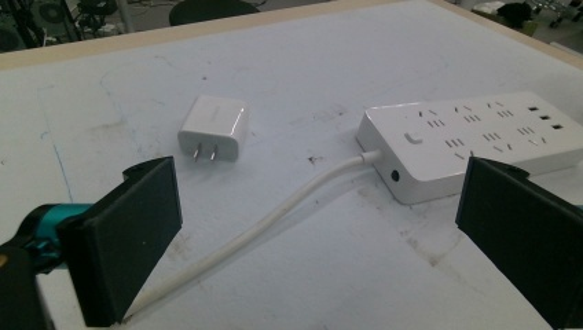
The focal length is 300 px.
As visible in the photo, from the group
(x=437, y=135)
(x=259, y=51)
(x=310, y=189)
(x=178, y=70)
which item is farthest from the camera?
(x=259, y=51)

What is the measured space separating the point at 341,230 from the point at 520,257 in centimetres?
14.3

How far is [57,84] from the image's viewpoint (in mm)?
283

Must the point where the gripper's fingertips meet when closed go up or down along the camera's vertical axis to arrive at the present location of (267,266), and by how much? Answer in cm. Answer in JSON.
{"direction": "down", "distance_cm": 5.6}

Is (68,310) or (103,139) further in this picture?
(103,139)

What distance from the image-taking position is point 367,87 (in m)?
0.346

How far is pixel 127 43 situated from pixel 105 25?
1.678 m

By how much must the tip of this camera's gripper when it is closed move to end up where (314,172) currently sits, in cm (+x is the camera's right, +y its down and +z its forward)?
(0.9, -0.1, 13.2)

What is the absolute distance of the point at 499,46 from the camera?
483 millimetres

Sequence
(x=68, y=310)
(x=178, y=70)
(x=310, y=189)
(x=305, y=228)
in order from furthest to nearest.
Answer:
(x=178, y=70) → (x=310, y=189) → (x=305, y=228) → (x=68, y=310)

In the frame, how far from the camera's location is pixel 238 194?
0.221m

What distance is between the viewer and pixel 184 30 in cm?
38.7

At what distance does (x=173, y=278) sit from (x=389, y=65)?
0.352 meters

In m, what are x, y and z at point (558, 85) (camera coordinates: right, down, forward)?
(0.371, -0.110, 0.411)

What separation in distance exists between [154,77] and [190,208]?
0.567 feet

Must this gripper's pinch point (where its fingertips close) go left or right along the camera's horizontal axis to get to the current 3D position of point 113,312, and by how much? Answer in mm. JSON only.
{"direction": "left", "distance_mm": 46}

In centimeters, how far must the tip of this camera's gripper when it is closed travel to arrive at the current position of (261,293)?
9.6

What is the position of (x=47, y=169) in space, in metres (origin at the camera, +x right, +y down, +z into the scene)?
(-0.178, 0.003, 0.216)

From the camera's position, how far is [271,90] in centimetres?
31.8

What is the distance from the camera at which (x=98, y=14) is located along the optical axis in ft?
5.717

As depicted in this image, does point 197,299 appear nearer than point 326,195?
Yes

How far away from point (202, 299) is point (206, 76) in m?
0.235

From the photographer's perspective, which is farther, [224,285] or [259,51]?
[259,51]

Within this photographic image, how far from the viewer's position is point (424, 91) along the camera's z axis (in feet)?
1.164

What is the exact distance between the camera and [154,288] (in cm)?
17.0

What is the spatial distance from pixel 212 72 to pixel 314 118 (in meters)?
0.128

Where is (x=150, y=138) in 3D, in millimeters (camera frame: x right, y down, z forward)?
(-118, -23, 249)
